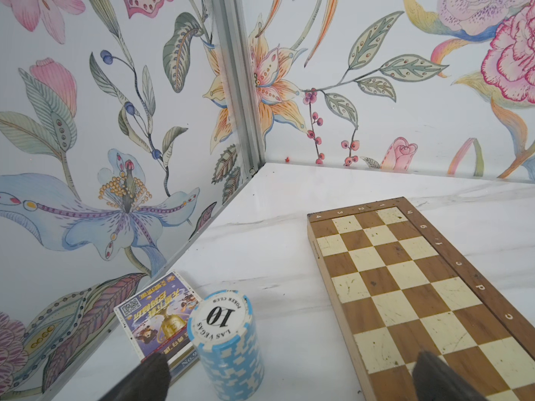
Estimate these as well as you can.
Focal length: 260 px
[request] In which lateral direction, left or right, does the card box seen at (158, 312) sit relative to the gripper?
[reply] Left
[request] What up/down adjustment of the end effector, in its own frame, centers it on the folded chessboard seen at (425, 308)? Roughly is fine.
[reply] Down 0.05 meters
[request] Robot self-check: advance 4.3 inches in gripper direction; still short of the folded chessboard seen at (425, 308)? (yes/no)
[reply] No
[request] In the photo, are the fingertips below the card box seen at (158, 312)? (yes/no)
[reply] Yes
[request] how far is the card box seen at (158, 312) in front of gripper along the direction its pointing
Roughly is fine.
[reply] Approx. 0.10 meters
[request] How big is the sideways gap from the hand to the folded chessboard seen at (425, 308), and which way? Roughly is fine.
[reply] Right 0.10 meters
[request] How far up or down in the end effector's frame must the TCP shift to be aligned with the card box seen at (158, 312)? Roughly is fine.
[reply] Down 0.08 meters
